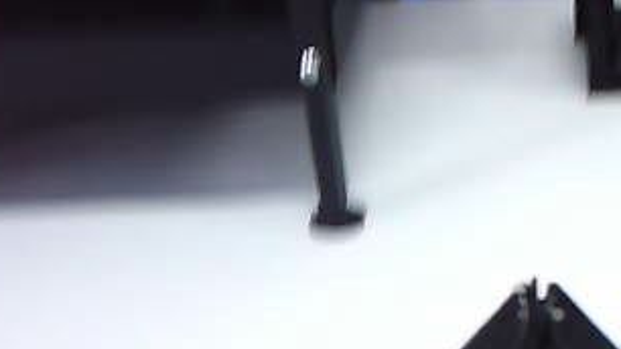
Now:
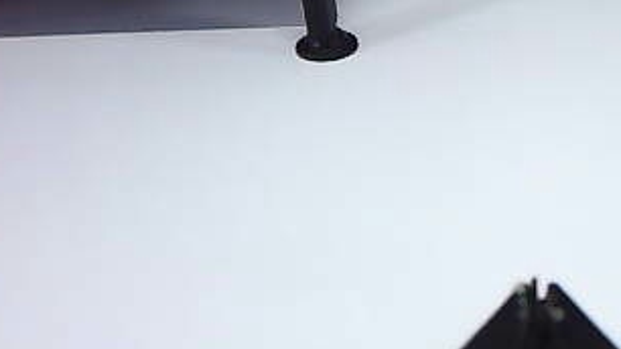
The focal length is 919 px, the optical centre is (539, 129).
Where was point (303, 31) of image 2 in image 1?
[316, 205]
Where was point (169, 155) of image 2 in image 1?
[192, 338]
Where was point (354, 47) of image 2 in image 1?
[362, 222]
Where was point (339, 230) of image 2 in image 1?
out of view
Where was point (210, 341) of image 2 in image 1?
out of view
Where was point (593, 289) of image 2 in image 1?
out of view
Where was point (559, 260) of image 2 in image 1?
out of view
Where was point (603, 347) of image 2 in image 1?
on the gripper
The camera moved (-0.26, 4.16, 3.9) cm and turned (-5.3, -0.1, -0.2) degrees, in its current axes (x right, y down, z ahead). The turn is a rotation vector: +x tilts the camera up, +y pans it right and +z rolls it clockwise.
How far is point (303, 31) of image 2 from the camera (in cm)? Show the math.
Same point in image 1: (316, 205)
Lens distortion: small
With the camera's turn undone = (316, 205) rotated by (5.3, 0.1, 0.2) degrees = (318, 119)
Shift in y = 119 - 31 = 88 px
Pixels from centre = 119 - 129 = -10 px
Depth = (focal length * move down - pixels from centre * move ahead) / shift = (919 * 4.16 - (-10) * 3.9) / 88 = (3823.04 - (-39)) / 88 = 3862.04 / 88 = 43.9 cm
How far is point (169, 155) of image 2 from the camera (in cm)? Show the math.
Same point in image 1: (192, 338)
Lens distortion: small
With the camera's turn undone = (192, 338) rotated by (5.3, 0.1, 0.2) degrees = (199, 249)
Shift in y = 249 - 155 = 94 px
Pixels from centre = 249 - 129 = 120 px
Depth = (focal length * move down - pixels from centre * move ahead) / shift = (919 * 4.16 - 120 * 3.9) / 94 = (3823.04 - 468) / 94 = 3355.04 / 94 = 35.7 cm
